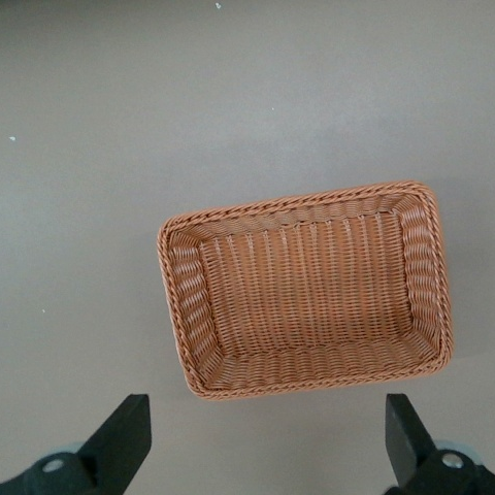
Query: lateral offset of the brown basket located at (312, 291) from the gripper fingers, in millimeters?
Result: right 35
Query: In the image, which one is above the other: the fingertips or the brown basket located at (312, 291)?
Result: the brown basket located at (312, 291)
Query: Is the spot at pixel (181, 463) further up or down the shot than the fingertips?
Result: down
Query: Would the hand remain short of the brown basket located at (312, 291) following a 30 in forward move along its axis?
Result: no
